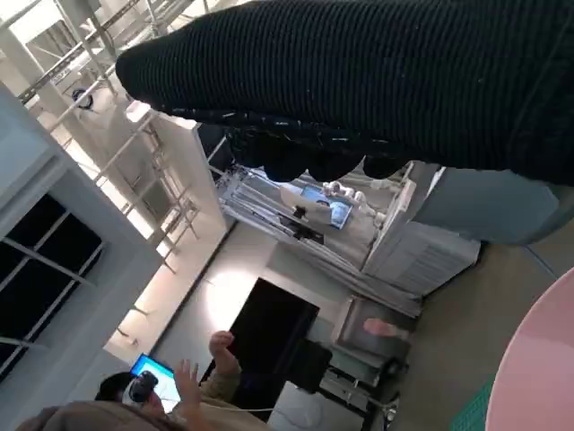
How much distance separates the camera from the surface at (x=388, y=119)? 2.8 inches
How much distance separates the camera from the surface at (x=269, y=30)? 2.9 inches
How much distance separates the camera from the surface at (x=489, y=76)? 2.4 inches
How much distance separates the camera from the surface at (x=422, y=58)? 2.5 inches
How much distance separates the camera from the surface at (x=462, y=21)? 2.4 inches
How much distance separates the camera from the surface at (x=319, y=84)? 2.9 inches
